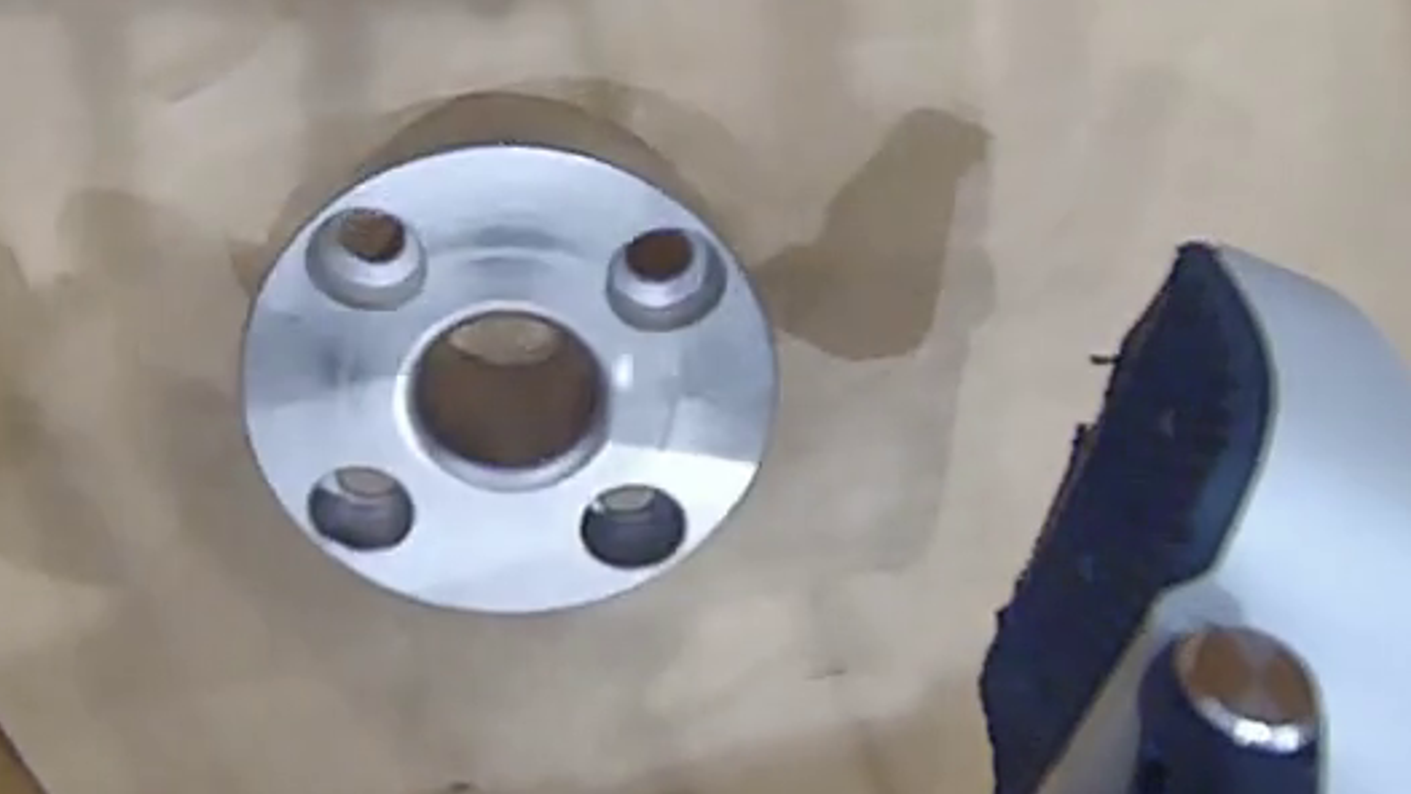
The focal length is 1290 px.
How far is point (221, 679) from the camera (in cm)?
17.8
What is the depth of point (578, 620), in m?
0.17
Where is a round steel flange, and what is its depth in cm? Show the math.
Pixel: (502, 358)
Edge pixels: (242, 376), (773, 376)
Apparent size = 773 - 242 = 531 px
Real size ~ 5.4 cm
Depth = focal length * real size / apparent size = 1290 * 5.4 / 531 = 13.1 cm
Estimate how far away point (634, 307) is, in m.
0.13
